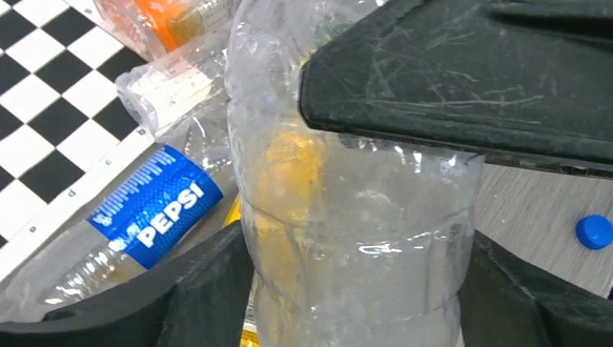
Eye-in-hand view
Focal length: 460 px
From this vantage point, how far off is the spot at (x=527, y=2)? Reply in plain English. The z-distance from the camera to the spot at (x=527, y=2) is 7.3 cm.
What's the range from the camera to the spot at (x=311, y=83)? Reply in plain English. Measured from the camera, the spot at (x=311, y=83) is 8.2 cm away.
From this vantage point, how far off is the spot at (x=211, y=32)? Reply in plain English. The depth of the spot at (x=211, y=32) is 39.9 cm.
How far does the camera sit from the spot at (x=244, y=253)? Reply in plain English. The spot at (x=244, y=253) lies at roughly 13.7 cm from the camera.
Looking at this photo, what's the depth of the spot at (x=566, y=299)? Reply in plain English. The spot at (x=566, y=299) appears at a camera distance of 7.8 cm.
What's the distance between the spot at (x=244, y=253) and the spot at (x=527, y=2)? Reply in plain English. The distance of the spot at (x=244, y=253) from the spot at (x=527, y=2) is about 10.0 cm.
Distance of the spot at (x=404, y=299) from the lens? Reply in plain English. In this image, the depth of the spot at (x=404, y=299) is roughly 10.8 cm.
Please tell me the depth of the spot at (x=528, y=45) as seen from the camera. Reply in plain English. The distance between the lens and the spot at (x=528, y=45) is 7.3 cm.
